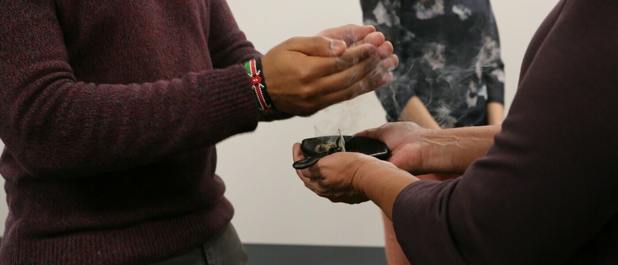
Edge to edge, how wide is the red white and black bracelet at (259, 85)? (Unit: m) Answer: About 0.018 m.
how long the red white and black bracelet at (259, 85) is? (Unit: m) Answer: About 0.068 m.
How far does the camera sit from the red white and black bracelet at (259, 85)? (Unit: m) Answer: About 0.831 m.
